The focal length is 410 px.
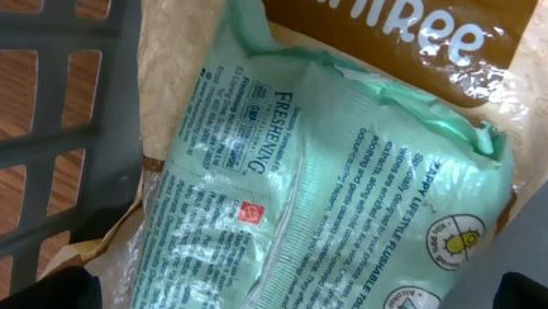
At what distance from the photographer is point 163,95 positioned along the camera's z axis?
0.109 meters

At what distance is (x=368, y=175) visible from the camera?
0.085 meters

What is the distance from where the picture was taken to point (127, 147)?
6.34 inches

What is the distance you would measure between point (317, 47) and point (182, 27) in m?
0.035

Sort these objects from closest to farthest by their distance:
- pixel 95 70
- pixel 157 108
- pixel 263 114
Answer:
1. pixel 263 114
2. pixel 157 108
3. pixel 95 70

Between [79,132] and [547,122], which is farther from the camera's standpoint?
[79,132]

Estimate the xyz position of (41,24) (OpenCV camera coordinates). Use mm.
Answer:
(-65, -36, 116)

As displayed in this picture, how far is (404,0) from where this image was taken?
92mm

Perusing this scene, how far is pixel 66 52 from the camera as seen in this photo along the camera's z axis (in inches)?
5.01

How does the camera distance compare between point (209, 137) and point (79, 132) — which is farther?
point (79, 132)

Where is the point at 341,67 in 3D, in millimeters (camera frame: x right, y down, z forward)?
(14, -18, 84)

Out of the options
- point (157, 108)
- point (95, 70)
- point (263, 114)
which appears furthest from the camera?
point (95, 70)

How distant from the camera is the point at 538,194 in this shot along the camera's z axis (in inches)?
4.79

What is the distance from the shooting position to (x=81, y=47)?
131 mm

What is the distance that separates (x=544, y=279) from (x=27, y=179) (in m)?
0.170

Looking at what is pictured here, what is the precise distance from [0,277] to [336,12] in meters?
0.140

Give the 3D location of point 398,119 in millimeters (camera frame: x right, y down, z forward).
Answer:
(25, -7, 81)

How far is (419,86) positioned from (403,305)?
49 millimetres

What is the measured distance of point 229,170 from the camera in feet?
0.314

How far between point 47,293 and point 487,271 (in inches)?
4.98

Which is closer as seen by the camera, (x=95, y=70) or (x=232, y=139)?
(x=232, y=139)

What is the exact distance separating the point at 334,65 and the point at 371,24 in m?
0.017

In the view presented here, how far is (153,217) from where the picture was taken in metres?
0.105
